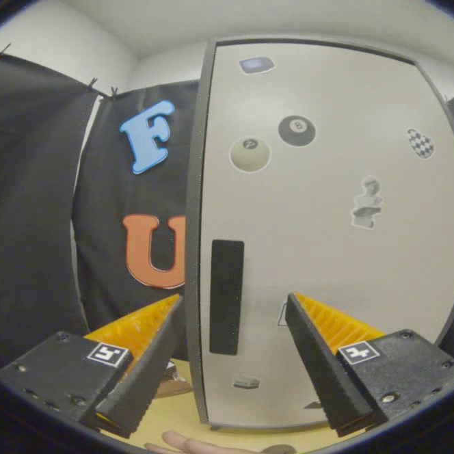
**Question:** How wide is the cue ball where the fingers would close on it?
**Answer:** 4.4 cm

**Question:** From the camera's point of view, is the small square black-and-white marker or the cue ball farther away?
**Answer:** the cue ball

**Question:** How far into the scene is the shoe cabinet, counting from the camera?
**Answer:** 21.4 cm

